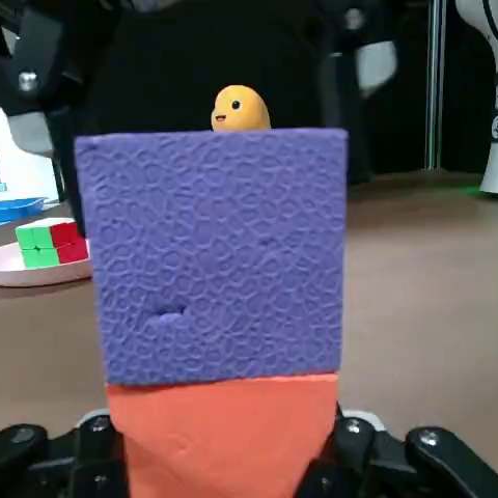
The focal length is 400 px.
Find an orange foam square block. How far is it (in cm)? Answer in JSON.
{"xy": [228, 435], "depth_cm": 9.9}
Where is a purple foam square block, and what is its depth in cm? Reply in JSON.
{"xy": [213, 254], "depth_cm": 8.7}
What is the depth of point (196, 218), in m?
0.085
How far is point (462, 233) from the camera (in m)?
0.483
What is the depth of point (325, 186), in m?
0.087
